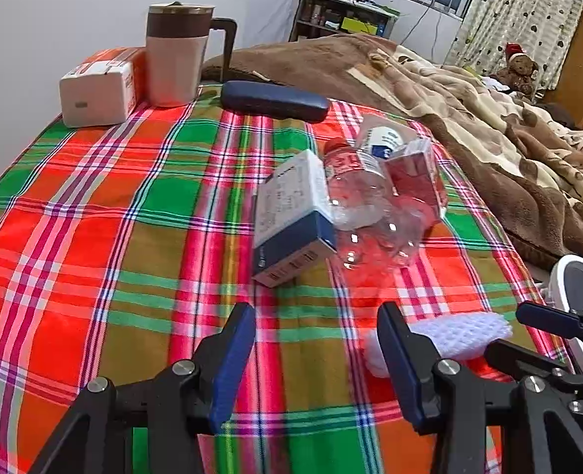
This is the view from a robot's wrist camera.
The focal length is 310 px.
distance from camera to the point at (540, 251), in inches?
18.5 inches from the camera.
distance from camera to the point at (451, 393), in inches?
2.5 inches from the camera.
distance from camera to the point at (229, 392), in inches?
3.2 inches from the camera.
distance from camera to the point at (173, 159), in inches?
10.6 inches from the camera.
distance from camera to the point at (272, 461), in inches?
4.9 inches from the camera.
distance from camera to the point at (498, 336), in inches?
6.4 inches from the camera.
